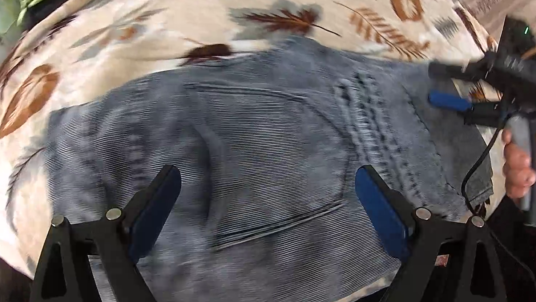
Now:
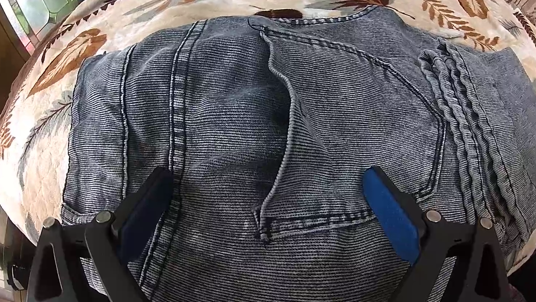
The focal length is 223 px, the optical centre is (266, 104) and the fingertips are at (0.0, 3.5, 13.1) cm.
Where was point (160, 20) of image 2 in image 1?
[106, 63]
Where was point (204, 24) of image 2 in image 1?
[146, 82]
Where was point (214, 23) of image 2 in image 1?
[155, 82]
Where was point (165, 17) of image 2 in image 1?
[109, 59]
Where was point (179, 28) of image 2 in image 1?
[126, 87]
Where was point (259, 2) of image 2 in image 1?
[192, 34]
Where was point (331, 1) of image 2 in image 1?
[260, 26]
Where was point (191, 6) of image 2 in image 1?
[131, 45]
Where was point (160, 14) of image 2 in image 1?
[104, 51]
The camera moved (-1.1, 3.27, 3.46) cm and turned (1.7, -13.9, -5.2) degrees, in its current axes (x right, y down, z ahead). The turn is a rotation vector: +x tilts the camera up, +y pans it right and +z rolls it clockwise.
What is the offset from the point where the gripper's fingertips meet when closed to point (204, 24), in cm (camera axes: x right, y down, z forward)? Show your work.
In image 1: (146, 82)
Lens distortion: significant, but it mostly cancels in the depth
Corrected for the turn = (146, 82) rotated by (-1.7, 13.9, 5.2) degrees = (211, 83)
Disparity in y = 83 − 24 = 59 px
Pixels from centre = 83 − 104 = -21 px
Depth = (focal length × move down − pixels from centre × move ahead) / disparity = (223 × 3.27 − (-21) × 3.46) / 59 = (729.21 − (-72.66)) / 59 = 801.87 / 59 = 13.6 cm
Right of the camera ≈ -4.1 cm
Down from the camera ≈ -5.3 cm
Offset = (right, down, depth) − fingertips = (-4.1, -5.3, 13.6) − (0.0, 3.5, 13.1) = (-4.1, -8.8, 0.5) cm
Between the fingers? no
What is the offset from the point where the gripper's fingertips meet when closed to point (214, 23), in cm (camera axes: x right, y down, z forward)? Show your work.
In image 1: (155, 82)
Lens distortion: significant, but it mostly cancels in the depth
Corrected for the turn = (155, 82) rotated by (-1.7, 13.9, 5.2) degrees = (218, 83)
Disparity in y = 83 − 23 = 60 px
Pixels from centre = 83 − 104 = -21 px
Depth = (focal length × move down − pixels from centre × move ahead) / disparity = (223 × 3.27 − (-21) × 3.46) / 60 = (729.21 − (-72.66)) / 60 = 801.87 / 60 = 13.4 cm
Right of the camera ≈ -3.3 cm
Down from the camera ≈ -5.2 cm
Offset = (right, down, depth) − fingertips = (-3.3, -5.2, 13.4) − (0.0, 3.5, 13.1) = (-3.3, -8.7, 0.3) cm
Between the fingers? no
